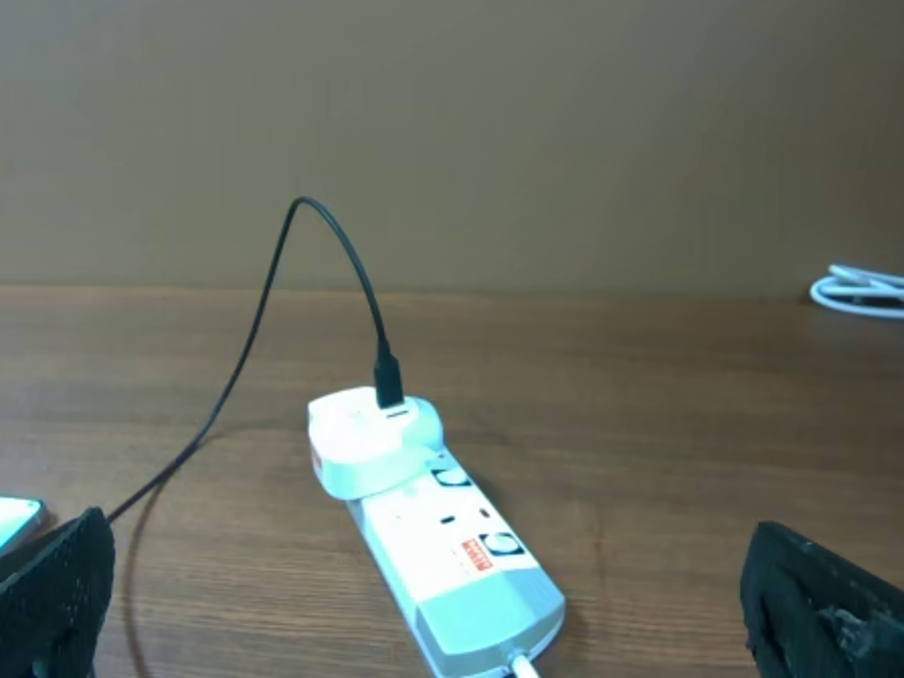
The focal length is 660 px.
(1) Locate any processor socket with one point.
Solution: not visible
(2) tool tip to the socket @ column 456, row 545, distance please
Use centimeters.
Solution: approx. 23.0 centimetres
